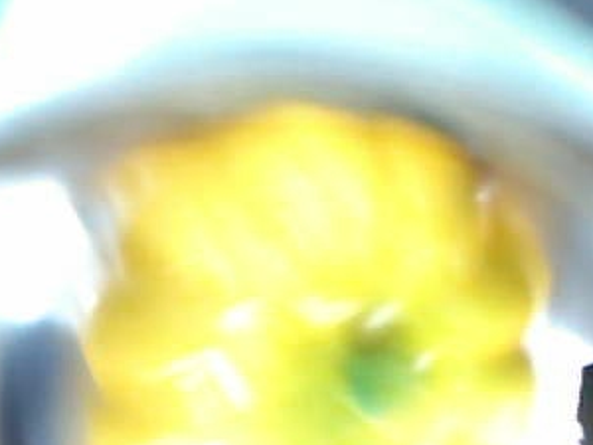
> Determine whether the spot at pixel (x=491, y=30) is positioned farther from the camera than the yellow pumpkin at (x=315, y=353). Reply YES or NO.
YES
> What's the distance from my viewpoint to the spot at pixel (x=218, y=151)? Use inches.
5.8 inches
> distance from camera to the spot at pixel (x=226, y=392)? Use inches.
5.6 inches
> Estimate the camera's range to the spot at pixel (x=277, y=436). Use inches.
5.6 inches
